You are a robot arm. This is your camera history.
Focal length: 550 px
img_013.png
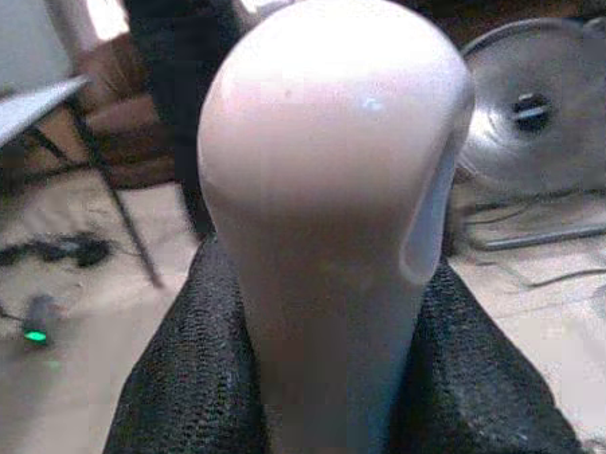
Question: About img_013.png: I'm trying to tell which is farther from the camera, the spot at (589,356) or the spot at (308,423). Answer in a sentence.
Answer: Of the spot at (589,356) and the spot at (308,423), the one with the larger depth is the spot at (589,356).

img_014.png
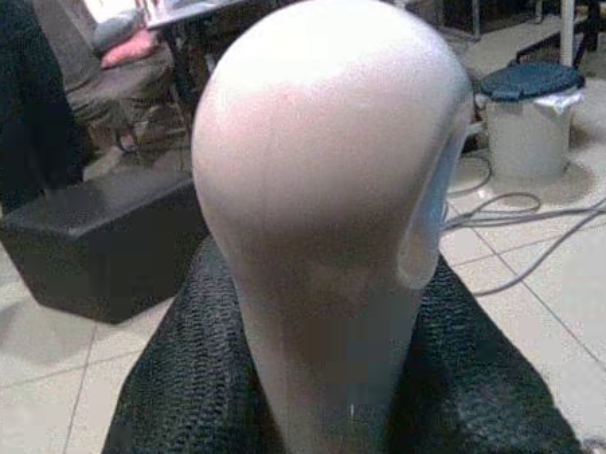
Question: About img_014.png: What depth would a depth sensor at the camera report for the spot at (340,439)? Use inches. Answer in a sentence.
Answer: In camera coordinates, the spot at (340,439) has a depth of 2.7 inches.

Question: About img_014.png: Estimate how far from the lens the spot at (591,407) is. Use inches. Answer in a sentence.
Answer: The z-distance from the camera to the spot at (591,407) is 35.6 inches.

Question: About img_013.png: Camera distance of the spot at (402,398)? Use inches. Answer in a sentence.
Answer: The z-distance from the camera to the spot at (402,398) is 2.7 inches.

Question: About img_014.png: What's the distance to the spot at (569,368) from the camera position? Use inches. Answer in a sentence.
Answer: From where the picture was taken, the spot at (569,368) is about 38.1 inches away.

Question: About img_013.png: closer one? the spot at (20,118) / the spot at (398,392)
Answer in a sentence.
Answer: Comparing how far the spot at (20,118) and the spot at (398,392) are from the camera, the nearer is the spot at (398,392).

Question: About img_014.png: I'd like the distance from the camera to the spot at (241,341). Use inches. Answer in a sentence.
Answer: The spot at (241,341) is at a depth of 2.4 inches.

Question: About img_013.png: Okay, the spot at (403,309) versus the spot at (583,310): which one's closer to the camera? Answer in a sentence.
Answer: The nearer to the camera, of the spot at (403,309) and the spot at (583,310), is the spot at (403,309).

